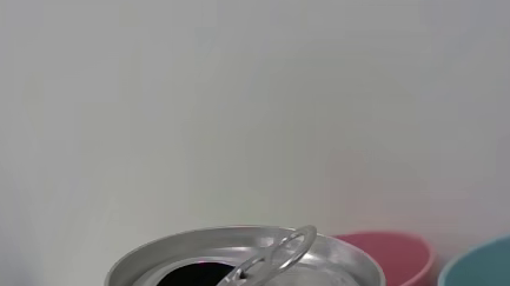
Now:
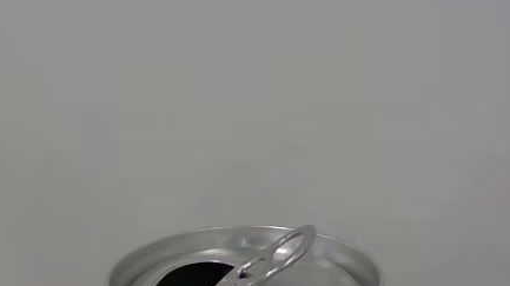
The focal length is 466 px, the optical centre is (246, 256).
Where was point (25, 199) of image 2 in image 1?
[333, 126]
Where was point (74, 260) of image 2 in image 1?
[369, 160]
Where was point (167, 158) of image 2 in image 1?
[439, 66]
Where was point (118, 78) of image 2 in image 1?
[402, 24]
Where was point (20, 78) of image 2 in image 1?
[334, 45]
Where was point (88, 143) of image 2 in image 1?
[381, 73]
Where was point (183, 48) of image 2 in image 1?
out of view
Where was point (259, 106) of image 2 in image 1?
[504, 12]
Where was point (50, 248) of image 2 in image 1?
[351, 156]
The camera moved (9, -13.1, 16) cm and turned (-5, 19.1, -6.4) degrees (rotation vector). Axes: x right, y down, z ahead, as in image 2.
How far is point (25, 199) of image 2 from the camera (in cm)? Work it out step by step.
In image 1: (333, 126)
Lens distortion: small
Without the rotation = (333, 126) rotated by (5, -19.1, 6.4) degrees = (193, 85)
Parallax in x = 193 - 25 = 168 px
Pixels from centre = 193 - 246 = -53 px
Depth = (focal length × move right - pixels from centre × move ahead) / parallax = (466 × 9 - (-53) × 16) / 168 = (4194 - (-848)) / 168 = 5042 / 168 = 30.0 cm
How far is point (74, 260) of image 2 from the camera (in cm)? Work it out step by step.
In image 1: (369, 160)
Lens distortion: small
Without the rotation = (369, 160) rotated by (5, -19.1, 6.4) degrees = (224, 126)
Parallax in x = 224 - 74 = 150 px
Pixels from centre = 224 - 246 = -22 px
Depth = (focal length × move right - pixels from centre × move ahead) / parallax = (466 × 9 - (-22) × 16) / 150 = (4194 - (-352)) / 150 = 4546 / 150 = 30.3 cm
